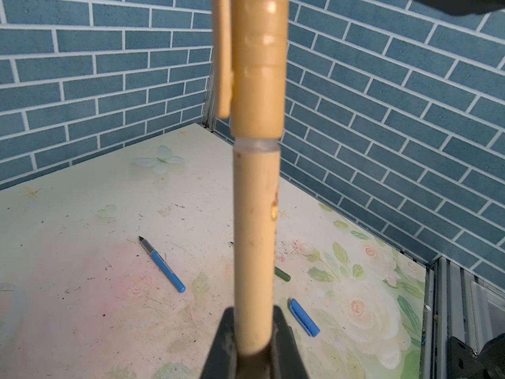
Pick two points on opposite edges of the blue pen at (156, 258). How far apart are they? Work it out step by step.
Real size ≈ 12.1 cm
Opposite edges: (139, 236), (183, 292)
Size in the image = √((183 - 139)² + (292 - 236)²) = 71 px
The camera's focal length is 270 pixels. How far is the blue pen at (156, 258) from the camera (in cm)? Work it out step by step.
Distance = focal length · real size / size in the image = 270 · 12.1 / 71 = 46.0 cm
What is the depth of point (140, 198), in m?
0.54
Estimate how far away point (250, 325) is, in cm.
7.2
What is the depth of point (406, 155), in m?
0.61
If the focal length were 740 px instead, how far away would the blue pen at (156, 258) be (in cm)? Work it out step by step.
Distance = focal length · real size / size in the image = 740 · 12.1 / 71 = 126.1 cm
